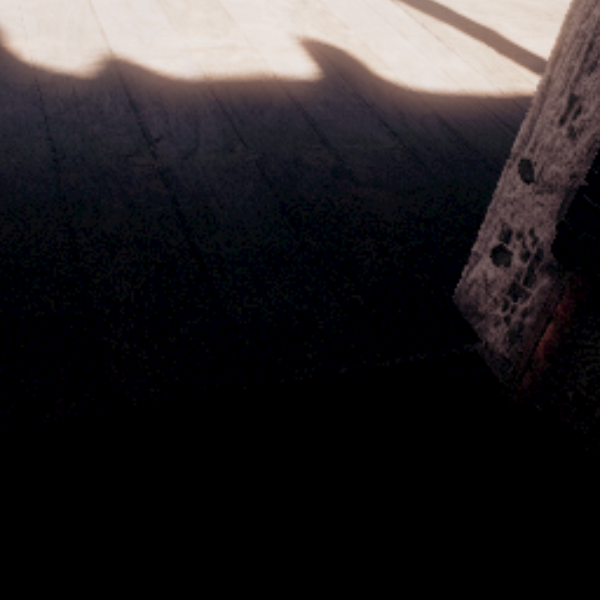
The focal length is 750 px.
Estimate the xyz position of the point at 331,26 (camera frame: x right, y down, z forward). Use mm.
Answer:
(134, -1187, 3042)

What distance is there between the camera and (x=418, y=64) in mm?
2924

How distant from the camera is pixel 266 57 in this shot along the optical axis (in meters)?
2.60

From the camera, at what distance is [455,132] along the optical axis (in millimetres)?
2489

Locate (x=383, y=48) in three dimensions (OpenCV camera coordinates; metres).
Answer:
(0.35, -1.08, 2.98)

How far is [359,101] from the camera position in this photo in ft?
8.23

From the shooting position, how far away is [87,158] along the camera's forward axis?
74.6 inches

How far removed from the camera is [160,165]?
6.37 ft

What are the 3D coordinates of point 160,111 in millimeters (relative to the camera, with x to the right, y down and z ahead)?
(-401, -569, 2155)

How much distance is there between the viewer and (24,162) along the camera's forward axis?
182 centimetres

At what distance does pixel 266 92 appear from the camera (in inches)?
93.5

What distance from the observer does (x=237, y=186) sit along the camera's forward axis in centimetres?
193
